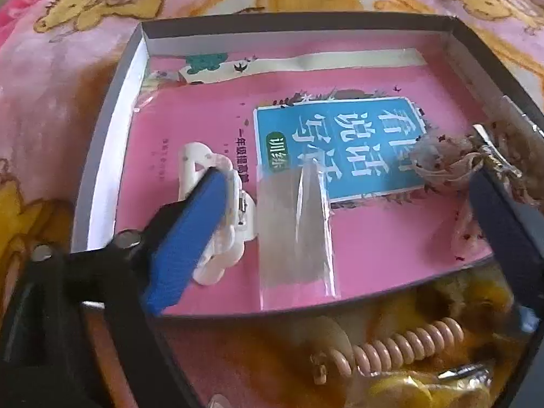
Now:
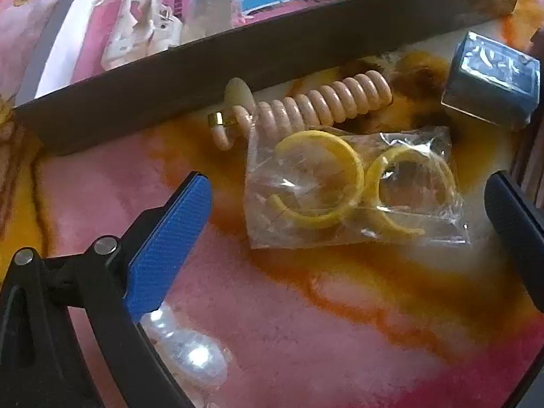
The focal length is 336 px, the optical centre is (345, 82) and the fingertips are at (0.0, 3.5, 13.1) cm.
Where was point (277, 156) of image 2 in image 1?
[370, 397]
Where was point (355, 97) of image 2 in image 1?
[435, 343]
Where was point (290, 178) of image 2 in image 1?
out of view
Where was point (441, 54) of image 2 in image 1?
[502, 285]
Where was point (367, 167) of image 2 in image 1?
[436, 404]
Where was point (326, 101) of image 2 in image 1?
[411, 346]
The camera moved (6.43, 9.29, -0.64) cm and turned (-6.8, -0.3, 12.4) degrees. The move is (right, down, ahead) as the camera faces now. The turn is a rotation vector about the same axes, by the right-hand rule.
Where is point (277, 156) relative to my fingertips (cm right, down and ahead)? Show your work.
Same point in image 1: (370, 397)
Lens distortion: too large to triangulate
Estimated depth ≈ 11.9 cm
Right of the camera = (x − centre x) × depth ÷ focal length = (277 − 345) × 11.9 ÷ 336 = -2.4 cm
Down from the camera = (y − centre y) × depth ÷ focal length = (156 − 82) × 11.9 ÷ 336 = 2.6 cm
Offset = (right, down, depth) − fingertips = (-2.4, 2.6, 11.9) − (0.0, 3.5, 13.1) = (-2.4, -0.9, -1.2) cm
If I closed now, would that point be between the fingertips? maybe
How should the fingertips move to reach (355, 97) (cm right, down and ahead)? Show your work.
Same point in image 1: (435, 343)
Lens distortion: too large to triangulate
Estimated depth ≈ 14.0 cm
Right of the camera = (x − centre x) × depth ÷ focal length = (355 − 345) × 14.0 ÷ 336 = 0.4 cm
Down from the camera = (y − centre y) × depth ÷ focal length = (97 − 82) × 14.0 ÷ 336 = 0.6 cm
Offset = (right, down, depth) − fingertips = (0.4, 0.6, 14.0) − (0.0, 3.5, 13.1) = (0.4, -2.9, 0.9) cm
If I closed now, would that point be between the fingertips? no
